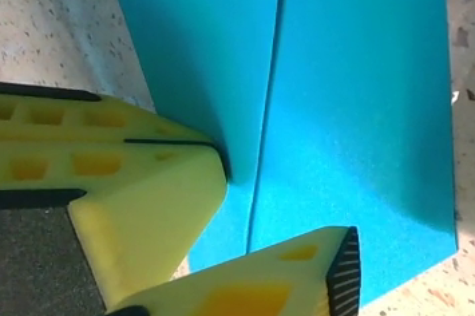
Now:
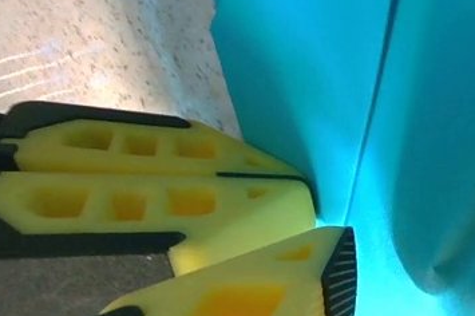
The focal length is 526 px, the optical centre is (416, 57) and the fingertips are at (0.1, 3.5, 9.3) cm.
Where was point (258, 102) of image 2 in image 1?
[169, 72]
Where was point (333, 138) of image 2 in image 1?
[239, 100]
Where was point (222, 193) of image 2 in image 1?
[129, 157]
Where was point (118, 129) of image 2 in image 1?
[22, 101]
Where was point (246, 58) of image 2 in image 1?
[156, 29]
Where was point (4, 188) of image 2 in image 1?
out of view
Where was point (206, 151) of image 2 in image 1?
[115, 121]
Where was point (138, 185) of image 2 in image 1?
[41, 150]
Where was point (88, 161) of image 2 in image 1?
out of view
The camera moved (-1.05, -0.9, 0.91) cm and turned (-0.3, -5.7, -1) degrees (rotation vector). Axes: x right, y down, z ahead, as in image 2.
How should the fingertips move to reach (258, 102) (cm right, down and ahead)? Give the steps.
Match in image 1: (169, 72)
Lens distortion: small
Corrected for the turn = (169, 72) rotated by (0.3, 5.7, 1) degrees = (230, 65)
Parallax in y = 65 - 102 = -37 px
Pixels from centre = 65 - 57 = 8 px
Depth = (focal length * move down - pixels from centre * move ahead) / parallax = (526 * (-0.9) - 8 * 0.91) / (-37) = (-473.4 - 7.28) / (-37) = -480.68 / (-37) = 13.0 cm
Right of the camera = (x - centre x) * depth / focal length = (258 - 416) * 13.0 / 526 = -3.9 cm
Down from the camera = (y - centre y) * depth / focal length = (102 - 57) * 13.0 / 526 = 1.1 cm
Offset = (right, down, depth) - fingertips = (-3.9, 1.1, 13.0) - (0.1, 3.5, 9.3) = (-4.0, -2.4, 3.7) cm
Between the fingers? no
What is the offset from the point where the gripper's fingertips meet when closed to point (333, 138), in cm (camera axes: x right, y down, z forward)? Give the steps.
Match in image 1: (239, 100)
Lens distortion: small
Corrected for the turn = (239, 100) rotated by (0.3, 5.7, 1) degrees = (295, 94)
Parallax in y = 94 - 138 = -44 px
Pixels from centre = 94 - 57 = 37 px
Depth = (focal length * move down - pixels from centre * move ahead) / parallax = (526 * (-0.9) - 37 * 0.91) / (-44) = (-473.4 - 33.67) / (-44) = -507.07 / (-44) = 11.5 cm
Right of the camera = (x - centre x) * depth / focal length = (333 - 416) * 11.5 / 526 = -1.8 cm
Down from the camera = (y - centre y) * depth / focal length = (138 - 57) * 11.5 / 526 = 1.8 cm
Offset = (right, down, depth) - fingertips = (-1.8, 1.8, 11.5) - (0.1, 3.5, 9.3) = (-1.9, -1.7, 2.2) cm
Between the fingers? no
